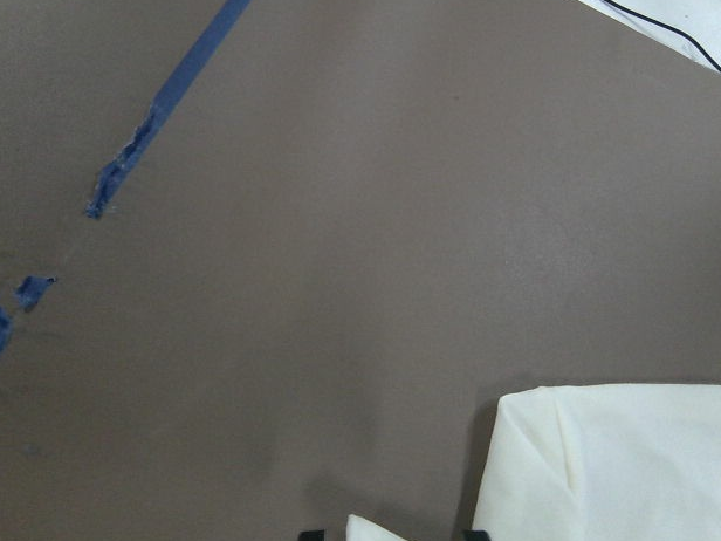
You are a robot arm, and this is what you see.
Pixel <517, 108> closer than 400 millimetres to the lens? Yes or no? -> Yes.
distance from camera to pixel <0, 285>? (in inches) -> Approximately 7.8 inches.
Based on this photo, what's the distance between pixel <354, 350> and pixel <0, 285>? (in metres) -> The distance is about 0.135 metres.
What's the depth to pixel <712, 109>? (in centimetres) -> It's about 33.4 centimetres away.
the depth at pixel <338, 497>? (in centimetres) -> 20.2 centimetres or so.
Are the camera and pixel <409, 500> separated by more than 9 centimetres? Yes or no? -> Yes.
